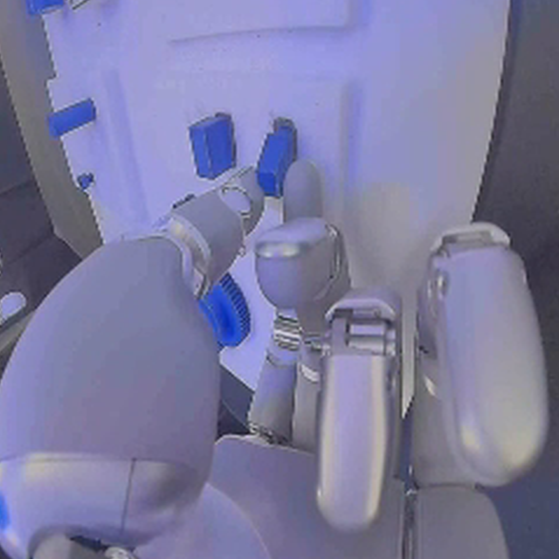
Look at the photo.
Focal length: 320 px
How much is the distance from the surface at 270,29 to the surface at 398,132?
Around 5.7 cm
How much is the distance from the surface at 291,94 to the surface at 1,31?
Around 59.0 cm
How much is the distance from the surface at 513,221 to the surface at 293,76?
Around 9.5 cm
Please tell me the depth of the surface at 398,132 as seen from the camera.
Around 10.6 cm
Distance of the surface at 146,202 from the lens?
Around 25.0 cm
